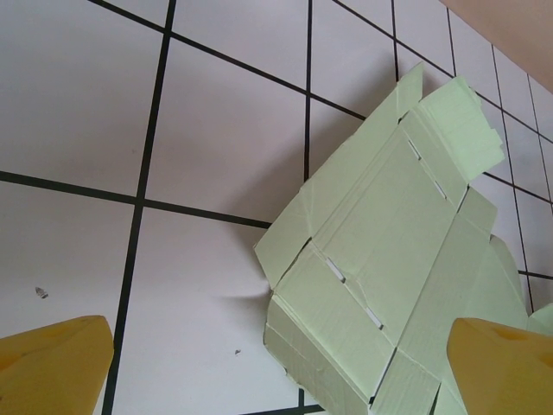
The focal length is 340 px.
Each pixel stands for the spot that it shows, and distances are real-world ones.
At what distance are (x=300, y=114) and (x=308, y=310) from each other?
0.128 m

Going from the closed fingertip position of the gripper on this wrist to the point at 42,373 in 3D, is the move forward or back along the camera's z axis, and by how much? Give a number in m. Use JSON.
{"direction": "back", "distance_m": 0.025}

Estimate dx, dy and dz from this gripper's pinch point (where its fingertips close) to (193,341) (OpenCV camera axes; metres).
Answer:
(-0.041, 0.030, 0.070)

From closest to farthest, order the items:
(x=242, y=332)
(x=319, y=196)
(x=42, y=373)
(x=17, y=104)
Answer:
(x=42, y=373) → (x=17, y=104) → (x=242, y=332) → (x=319, y=196)

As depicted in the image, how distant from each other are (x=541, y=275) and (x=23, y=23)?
0.500m

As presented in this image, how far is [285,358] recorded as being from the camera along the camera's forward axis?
188 millimetres

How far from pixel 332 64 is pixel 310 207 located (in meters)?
0.122

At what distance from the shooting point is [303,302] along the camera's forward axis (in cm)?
20.2

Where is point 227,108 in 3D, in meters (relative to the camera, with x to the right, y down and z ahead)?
(-0.028, -0.060, 0.202)

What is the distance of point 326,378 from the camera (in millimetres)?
198

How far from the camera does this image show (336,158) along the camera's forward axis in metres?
0.224

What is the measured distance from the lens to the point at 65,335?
0.258 ft

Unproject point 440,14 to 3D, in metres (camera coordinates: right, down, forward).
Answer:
(0.186, -0.219, 0.381)

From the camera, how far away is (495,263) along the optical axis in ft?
1.088

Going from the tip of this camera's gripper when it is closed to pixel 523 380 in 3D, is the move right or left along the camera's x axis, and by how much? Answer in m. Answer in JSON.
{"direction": "right", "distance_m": 0.048}

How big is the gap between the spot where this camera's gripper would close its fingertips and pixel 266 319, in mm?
97

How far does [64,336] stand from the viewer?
0.077 metres

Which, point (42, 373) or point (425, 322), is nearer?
point (42, 373)

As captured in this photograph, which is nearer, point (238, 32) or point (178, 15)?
point (178, 15)

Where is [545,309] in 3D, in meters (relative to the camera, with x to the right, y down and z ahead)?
(0.286, 0.106, 0.358)

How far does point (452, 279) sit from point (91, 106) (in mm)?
291

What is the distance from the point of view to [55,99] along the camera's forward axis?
154 millimetres

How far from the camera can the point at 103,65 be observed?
16.8 cm

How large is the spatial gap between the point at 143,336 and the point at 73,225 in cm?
5.8

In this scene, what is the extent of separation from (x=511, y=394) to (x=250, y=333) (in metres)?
0.129

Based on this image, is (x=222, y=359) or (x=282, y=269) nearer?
(x=222, y=359)

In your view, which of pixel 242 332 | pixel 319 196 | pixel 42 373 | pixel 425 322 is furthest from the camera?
pixel 425 322
